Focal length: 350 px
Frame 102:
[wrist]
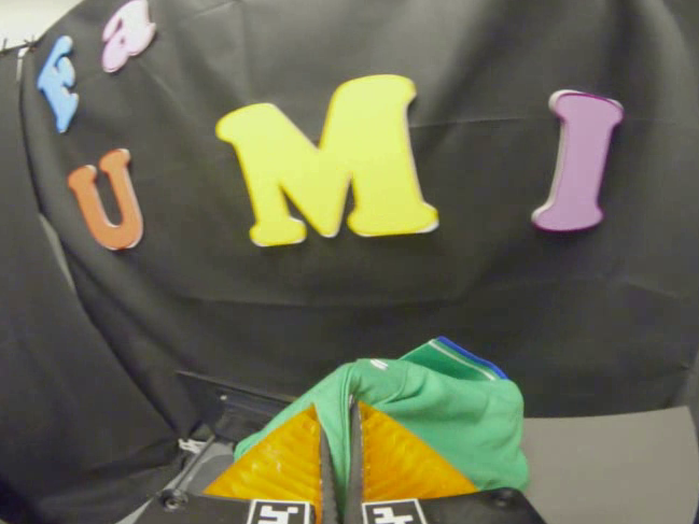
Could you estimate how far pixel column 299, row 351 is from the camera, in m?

0.811 m from the camera.

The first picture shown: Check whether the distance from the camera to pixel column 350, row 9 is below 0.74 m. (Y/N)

Y.

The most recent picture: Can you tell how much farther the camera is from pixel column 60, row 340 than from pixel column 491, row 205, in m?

0.320 m more distance.

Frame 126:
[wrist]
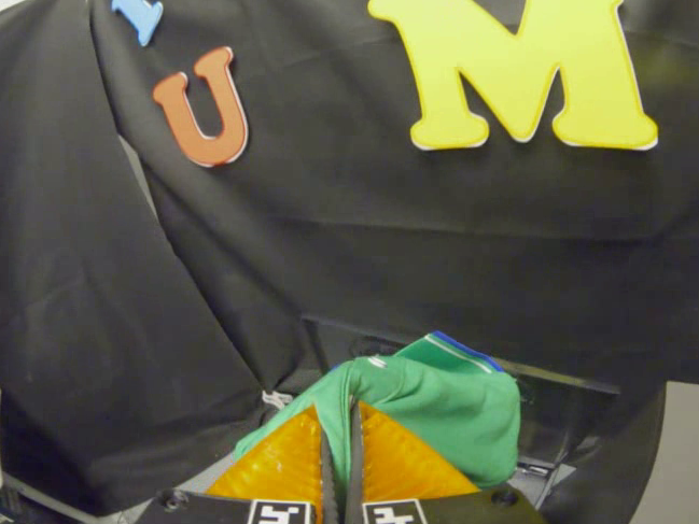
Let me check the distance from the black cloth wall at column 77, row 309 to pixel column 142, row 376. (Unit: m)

I get 0.355 m.

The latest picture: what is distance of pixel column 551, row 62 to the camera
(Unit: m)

Approximately 0.316 m.

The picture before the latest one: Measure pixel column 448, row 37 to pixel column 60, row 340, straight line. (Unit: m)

It comes to 1.416 m.

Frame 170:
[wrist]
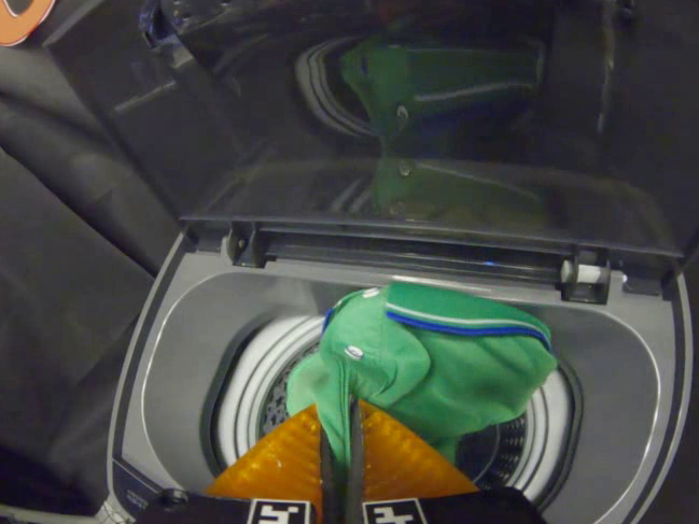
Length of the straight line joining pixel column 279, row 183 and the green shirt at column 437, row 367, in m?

Estimated: 0.162 m.

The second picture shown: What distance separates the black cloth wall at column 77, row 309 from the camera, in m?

Looks like 0.818 m.

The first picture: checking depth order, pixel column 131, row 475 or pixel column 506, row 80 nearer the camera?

Pixel column 506, row 80 is closer.

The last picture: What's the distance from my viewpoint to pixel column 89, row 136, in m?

0.534 m or so.

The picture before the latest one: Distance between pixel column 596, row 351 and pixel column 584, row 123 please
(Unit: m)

They're about 0.512 m apart.

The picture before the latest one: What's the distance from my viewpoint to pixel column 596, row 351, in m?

Maybe 0.558 m.

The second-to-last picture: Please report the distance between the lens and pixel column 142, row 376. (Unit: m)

That's 0.983 m.

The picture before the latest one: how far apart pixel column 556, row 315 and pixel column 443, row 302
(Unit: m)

roughly 0.237 m

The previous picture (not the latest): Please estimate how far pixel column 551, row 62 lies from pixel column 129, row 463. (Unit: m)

It comes to 1.855 m.

